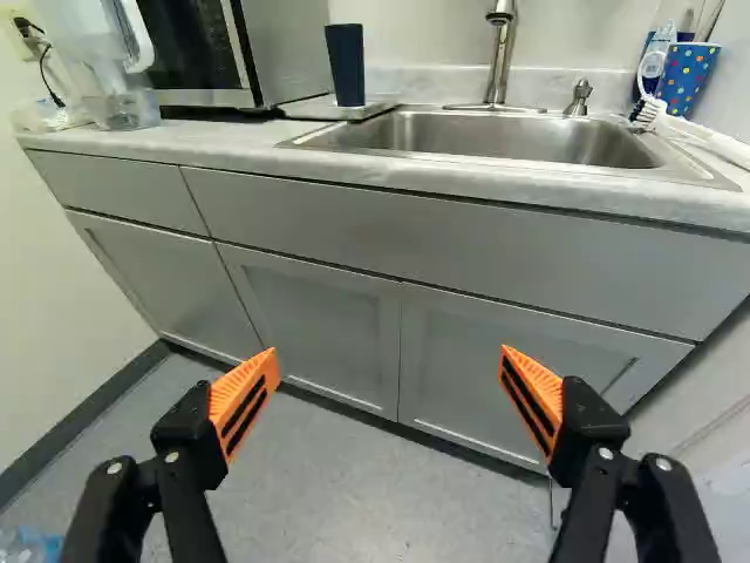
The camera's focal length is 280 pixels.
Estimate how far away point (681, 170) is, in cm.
34.6
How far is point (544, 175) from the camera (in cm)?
34.4
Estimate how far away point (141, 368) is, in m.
1.110
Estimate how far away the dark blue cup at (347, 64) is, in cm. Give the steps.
True size ≈ 7.6 cm
Edge pixels: (331, 65), (363, 64)
Size in the image = √((363 − 331)² + (65 − 64)²) = 32 px
Depth = focal length × true size ÷ size in the image = 280 × 7.6 ÷ 32 = 66.5 cm
